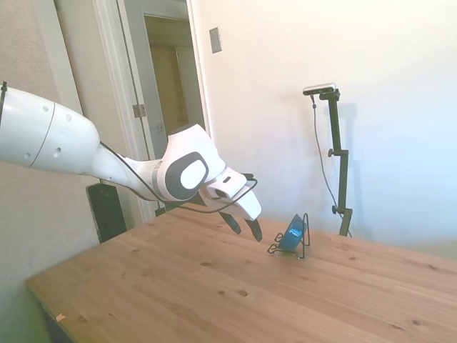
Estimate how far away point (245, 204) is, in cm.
63.3
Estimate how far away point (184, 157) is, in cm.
58.3
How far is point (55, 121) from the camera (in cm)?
41.0
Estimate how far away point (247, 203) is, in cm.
63.6
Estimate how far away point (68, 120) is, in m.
0.425
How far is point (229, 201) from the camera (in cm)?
68.0
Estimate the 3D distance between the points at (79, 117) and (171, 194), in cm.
21.4
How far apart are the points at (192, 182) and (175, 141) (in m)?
0.098
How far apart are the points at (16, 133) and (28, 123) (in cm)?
1.9
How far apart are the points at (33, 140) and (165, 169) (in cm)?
22.9
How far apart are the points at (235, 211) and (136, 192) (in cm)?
23.7
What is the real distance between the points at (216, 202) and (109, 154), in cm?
28.8
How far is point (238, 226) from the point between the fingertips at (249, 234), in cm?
4.4
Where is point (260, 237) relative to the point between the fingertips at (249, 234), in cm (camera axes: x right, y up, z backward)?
2.5, 0.2, 4.2
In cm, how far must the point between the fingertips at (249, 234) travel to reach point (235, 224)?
4.9
